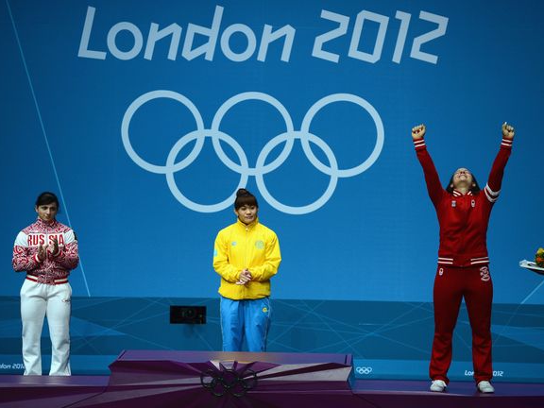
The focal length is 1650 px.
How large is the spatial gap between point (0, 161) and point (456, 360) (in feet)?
15.2

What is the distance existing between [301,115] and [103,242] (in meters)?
2.20

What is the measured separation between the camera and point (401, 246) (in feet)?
50.0

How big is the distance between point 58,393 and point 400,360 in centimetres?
573

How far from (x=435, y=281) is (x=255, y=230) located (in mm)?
2253

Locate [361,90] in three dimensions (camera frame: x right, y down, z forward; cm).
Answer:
(82, -105, 1521)

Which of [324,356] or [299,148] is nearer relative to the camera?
[324,356]

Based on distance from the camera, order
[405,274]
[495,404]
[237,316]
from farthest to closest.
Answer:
1. [405,274]
2. [237,316]
3. [495,404]

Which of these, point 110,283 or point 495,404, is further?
point 110,283

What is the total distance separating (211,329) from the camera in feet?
50.6

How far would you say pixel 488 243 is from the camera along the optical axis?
15088 mm

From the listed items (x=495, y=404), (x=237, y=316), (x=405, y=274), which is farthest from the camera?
(x=405, y=274)

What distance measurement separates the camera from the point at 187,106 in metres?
15.4

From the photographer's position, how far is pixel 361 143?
50.1 feet

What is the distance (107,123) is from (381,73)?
260 centimetres

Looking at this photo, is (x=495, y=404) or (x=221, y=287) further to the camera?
(x=221, y=287)

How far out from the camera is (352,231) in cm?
1531

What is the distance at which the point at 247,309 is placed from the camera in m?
13.0

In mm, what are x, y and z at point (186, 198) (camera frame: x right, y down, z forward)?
(-800, -49, 15420)

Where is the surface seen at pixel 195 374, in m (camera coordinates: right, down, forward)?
(-0.46, 1.03, 9.91)

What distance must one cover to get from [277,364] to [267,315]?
9.85ft

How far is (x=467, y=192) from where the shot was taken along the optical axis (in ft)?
36.8

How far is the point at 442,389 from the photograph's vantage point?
10321mm
